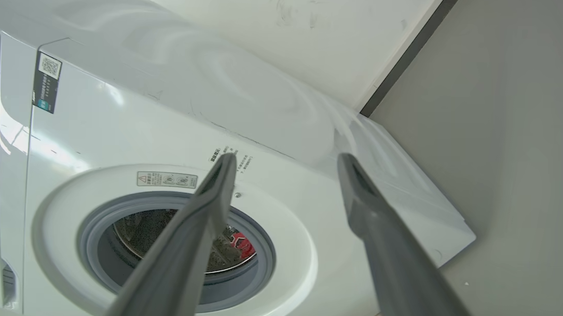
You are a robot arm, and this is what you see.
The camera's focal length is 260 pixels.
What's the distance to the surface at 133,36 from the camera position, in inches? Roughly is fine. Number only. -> 15
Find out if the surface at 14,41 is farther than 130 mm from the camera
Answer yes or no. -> yes
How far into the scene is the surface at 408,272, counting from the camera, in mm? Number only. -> 65
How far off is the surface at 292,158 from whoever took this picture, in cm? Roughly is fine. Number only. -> 34
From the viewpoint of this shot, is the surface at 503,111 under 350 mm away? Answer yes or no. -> no
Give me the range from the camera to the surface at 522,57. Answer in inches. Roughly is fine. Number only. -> 21
